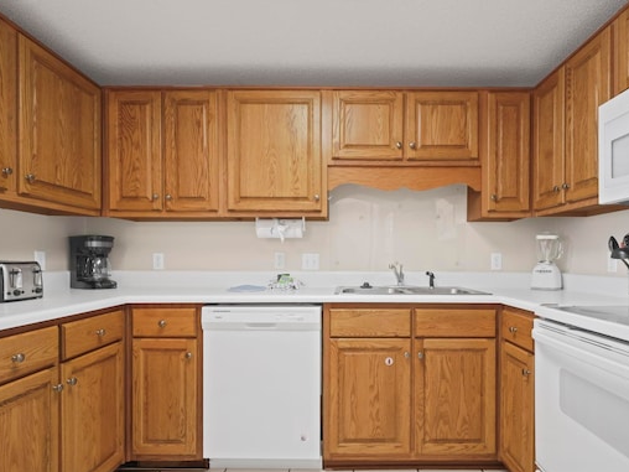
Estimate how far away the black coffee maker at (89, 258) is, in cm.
272.3
